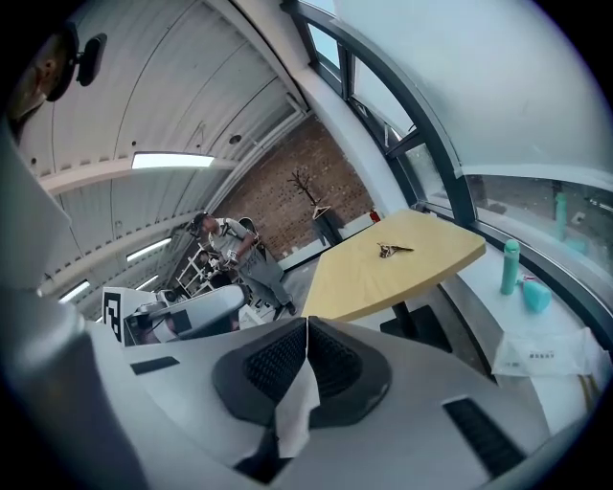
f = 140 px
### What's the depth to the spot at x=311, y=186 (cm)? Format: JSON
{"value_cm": 284.7}

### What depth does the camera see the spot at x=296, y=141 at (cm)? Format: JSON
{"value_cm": 258.2}

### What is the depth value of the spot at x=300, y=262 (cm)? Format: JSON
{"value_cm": 347.6}

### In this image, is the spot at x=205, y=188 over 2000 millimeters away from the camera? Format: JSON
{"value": true}

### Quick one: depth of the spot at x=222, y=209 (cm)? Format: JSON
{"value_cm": 346.0}

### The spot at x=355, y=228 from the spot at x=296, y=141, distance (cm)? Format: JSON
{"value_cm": 218.1}

